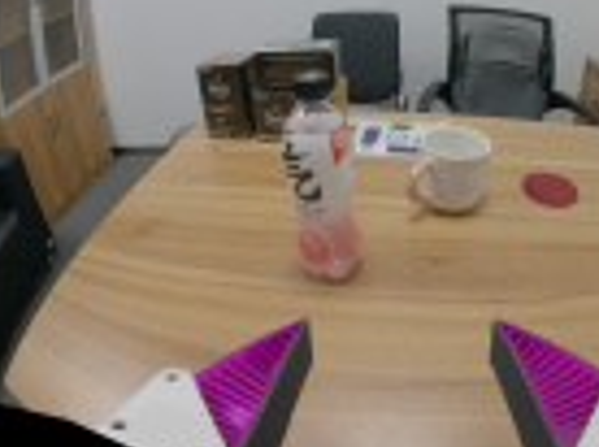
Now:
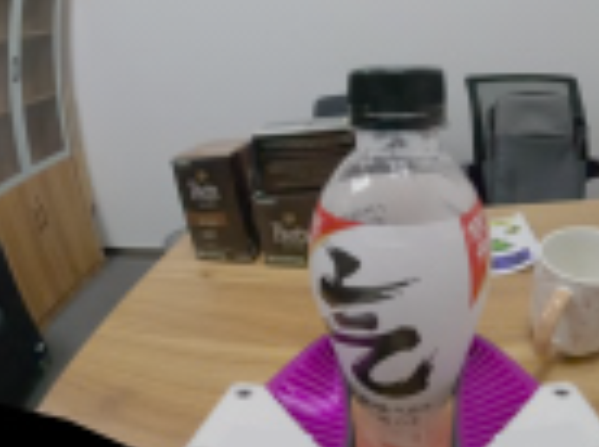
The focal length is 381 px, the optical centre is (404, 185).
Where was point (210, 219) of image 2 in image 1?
[221, 108]
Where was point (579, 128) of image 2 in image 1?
[545, 62]
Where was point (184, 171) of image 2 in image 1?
[205, 75]
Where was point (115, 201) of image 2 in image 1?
[124, 104]
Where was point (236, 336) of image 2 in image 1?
[234, 183]
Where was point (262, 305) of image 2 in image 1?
[253, 166]
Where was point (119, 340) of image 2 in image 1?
[150, 192]
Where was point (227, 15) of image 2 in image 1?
out of view
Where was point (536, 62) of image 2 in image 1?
out of view
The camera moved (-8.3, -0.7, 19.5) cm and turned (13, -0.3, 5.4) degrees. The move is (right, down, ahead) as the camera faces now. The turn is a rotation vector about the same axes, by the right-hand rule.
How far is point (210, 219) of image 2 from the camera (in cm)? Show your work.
In image 1: (221, 108)
Lens distortion: too large to triangulate
Depth by eye ≈ 44.0 cm
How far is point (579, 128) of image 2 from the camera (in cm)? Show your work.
In image 1: (545, 62)
Lens distortion: too large to triangulate
Depth by eye ≈ 116.1 cm
